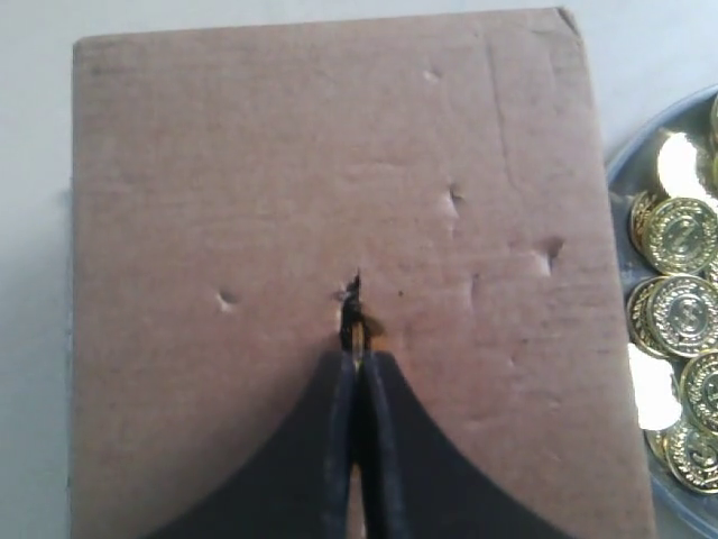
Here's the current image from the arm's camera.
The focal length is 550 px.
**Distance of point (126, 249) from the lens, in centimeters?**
Roughly 13.5 centimeters from the viewpoint.

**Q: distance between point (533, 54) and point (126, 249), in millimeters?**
I get 114 millimeters.

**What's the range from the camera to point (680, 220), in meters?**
It's about 0.235 meters away.

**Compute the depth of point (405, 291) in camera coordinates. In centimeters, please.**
The camera is 13.4 centimeters from point (405, 291).

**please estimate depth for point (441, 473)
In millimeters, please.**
I'd say 73 millimeters.

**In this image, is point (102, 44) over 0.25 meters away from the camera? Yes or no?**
no

